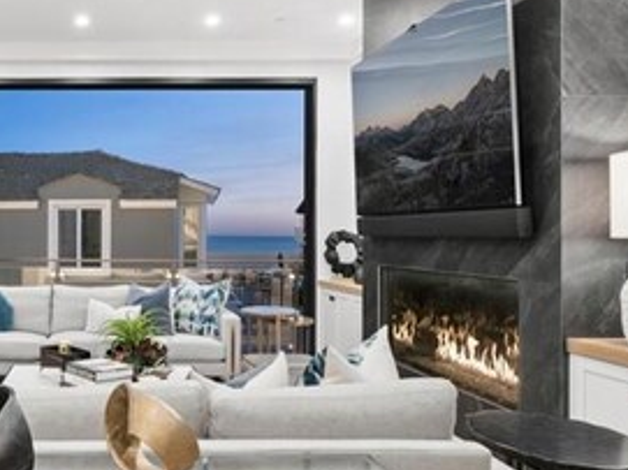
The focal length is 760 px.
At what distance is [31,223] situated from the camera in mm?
10254

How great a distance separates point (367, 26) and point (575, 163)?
231 centimetres

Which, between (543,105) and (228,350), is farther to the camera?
(228,350)

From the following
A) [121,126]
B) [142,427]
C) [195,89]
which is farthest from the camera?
[121,126]

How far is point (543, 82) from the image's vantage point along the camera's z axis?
3.49m

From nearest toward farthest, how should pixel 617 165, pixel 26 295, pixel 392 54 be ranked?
1. pixel 617 165
2. pixel 392 54
3. pixel 26 295

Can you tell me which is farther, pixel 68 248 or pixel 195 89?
pixel 68 248

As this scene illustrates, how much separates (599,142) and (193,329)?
2985 millimetres

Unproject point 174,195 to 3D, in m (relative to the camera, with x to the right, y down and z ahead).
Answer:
(-2.14, -0.60, 11.41)

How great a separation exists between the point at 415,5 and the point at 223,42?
8.21 feet

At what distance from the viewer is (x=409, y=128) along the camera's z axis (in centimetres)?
441

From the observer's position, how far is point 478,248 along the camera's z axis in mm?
3952

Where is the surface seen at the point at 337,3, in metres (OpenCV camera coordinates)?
(0.14, -1.70, 5.73)

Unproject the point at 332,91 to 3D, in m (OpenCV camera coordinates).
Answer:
(0.13, -1.30, 7.04)

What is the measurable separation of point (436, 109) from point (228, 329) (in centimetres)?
217

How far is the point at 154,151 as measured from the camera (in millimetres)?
12234

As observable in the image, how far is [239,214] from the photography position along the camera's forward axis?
1121cm

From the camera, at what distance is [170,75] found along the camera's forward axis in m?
6.65

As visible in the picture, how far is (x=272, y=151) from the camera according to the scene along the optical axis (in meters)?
11.5

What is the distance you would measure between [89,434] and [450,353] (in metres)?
2.78

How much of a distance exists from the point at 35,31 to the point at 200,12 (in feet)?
4.65

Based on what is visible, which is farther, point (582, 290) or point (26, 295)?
point (26, 295)

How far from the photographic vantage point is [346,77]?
7.07 metres
